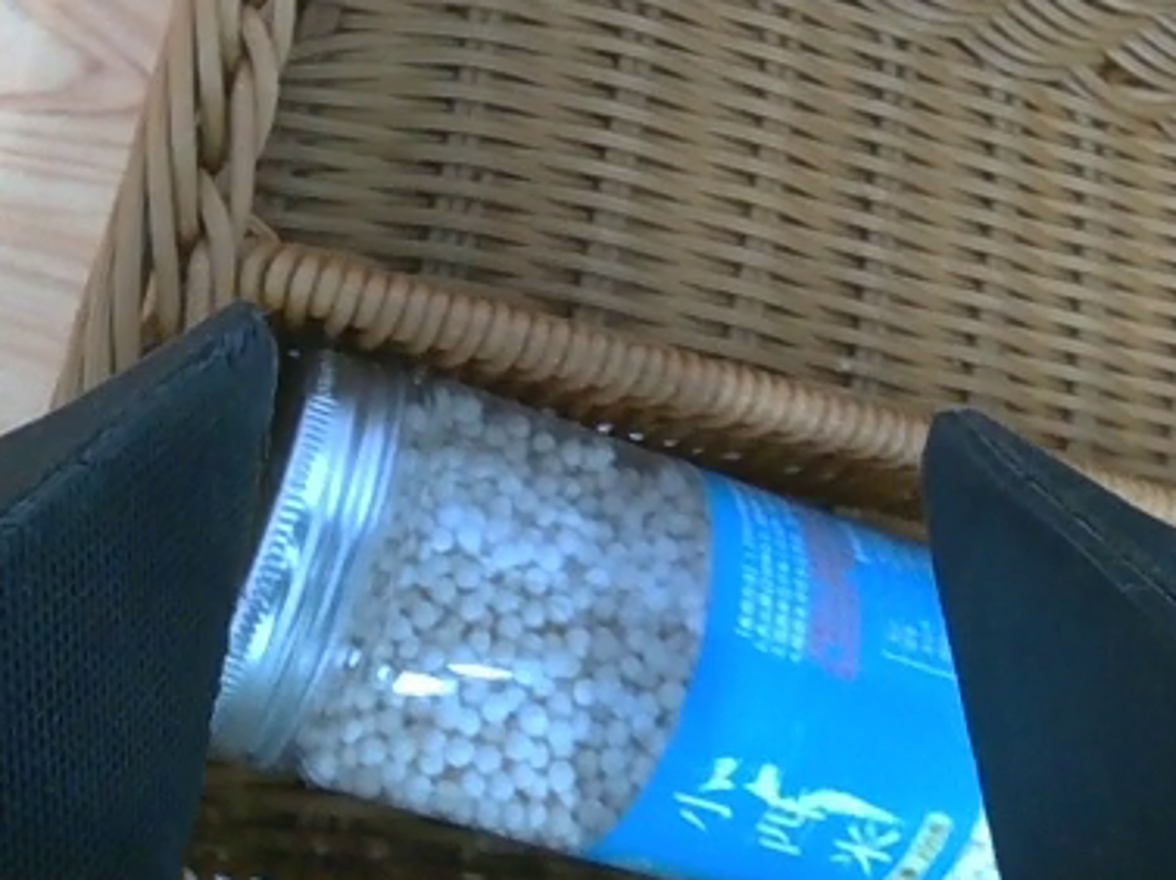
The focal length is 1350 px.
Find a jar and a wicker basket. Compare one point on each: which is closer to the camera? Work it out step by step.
Jar: pixel (584, 653), depth ≈ 17.7 cm
Wicker basket: pixel (731, 104), depth ≈ 25.8 cm
Depths: 17.7 < 25.8
Answer: jar
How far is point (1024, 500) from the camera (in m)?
0.118
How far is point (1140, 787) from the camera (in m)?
0.093
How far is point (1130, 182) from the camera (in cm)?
28.9
